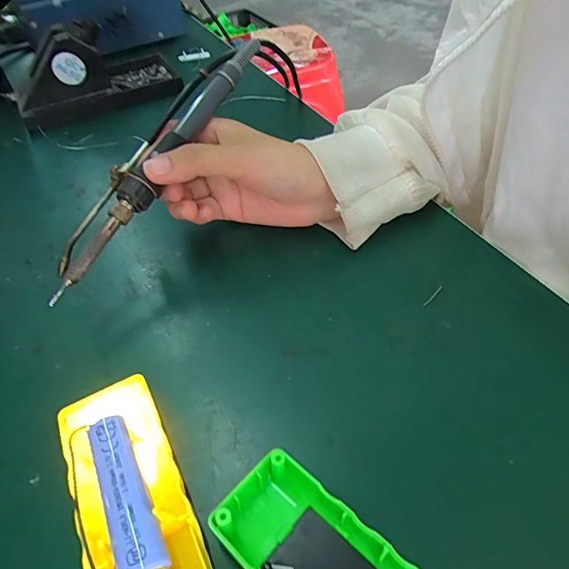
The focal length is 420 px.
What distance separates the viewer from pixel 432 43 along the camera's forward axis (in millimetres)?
2418

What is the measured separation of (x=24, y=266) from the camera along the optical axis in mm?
285

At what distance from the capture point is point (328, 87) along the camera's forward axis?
1.062 meters

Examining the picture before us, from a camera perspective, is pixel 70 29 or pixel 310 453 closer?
pixel 310 453

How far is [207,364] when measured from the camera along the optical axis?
233 mm

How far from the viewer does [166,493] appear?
0.178 meters

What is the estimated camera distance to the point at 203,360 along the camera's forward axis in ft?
0.770

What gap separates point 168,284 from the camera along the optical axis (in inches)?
10.66

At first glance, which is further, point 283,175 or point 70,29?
point 70,29

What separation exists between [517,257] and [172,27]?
0.642 m

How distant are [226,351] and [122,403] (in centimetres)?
6.0

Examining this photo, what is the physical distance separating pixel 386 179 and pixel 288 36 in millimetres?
1039

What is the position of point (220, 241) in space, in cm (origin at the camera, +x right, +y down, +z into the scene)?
(-4.6, -3.1, 29.7)

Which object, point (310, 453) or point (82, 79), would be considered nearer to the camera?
point (310, 453)

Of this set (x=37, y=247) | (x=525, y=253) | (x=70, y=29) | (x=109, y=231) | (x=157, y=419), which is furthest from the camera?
(x=70, y=29)

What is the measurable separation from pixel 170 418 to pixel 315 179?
161 millimetres

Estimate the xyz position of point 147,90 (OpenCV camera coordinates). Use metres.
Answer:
(-0.140, -0.198, 0.421)

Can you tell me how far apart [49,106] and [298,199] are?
0.289 metres

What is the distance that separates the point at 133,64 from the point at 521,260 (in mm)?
446

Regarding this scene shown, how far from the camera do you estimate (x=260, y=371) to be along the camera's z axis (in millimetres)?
230

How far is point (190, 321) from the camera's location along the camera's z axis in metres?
0.252

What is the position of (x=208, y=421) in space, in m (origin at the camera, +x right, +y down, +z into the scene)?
(-0.038, 0.069, 0.213)

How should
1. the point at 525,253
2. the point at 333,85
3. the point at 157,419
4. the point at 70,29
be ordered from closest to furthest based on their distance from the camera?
the point at 157,419 → the point at 525,253 → the point at 70,29 → the point at 333,85
